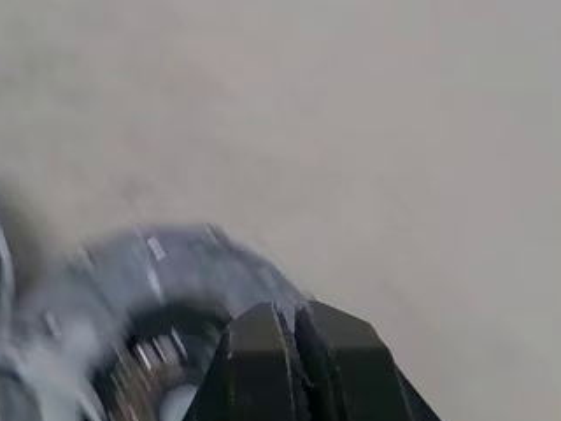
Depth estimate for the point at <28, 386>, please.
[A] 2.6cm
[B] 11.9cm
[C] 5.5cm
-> B
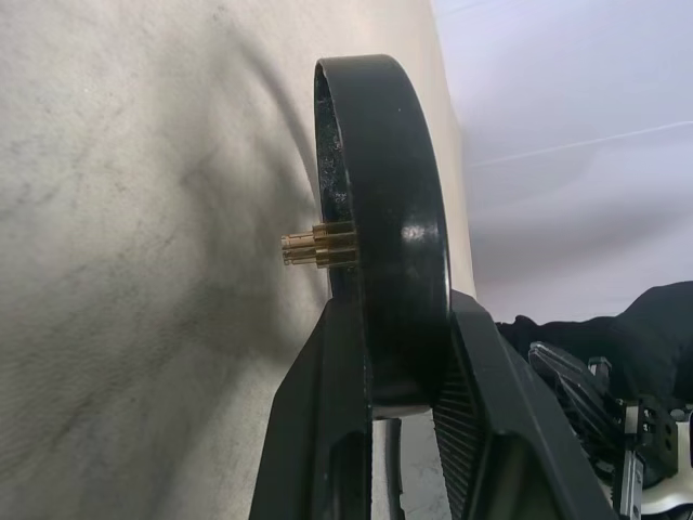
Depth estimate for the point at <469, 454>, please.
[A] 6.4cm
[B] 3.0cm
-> A
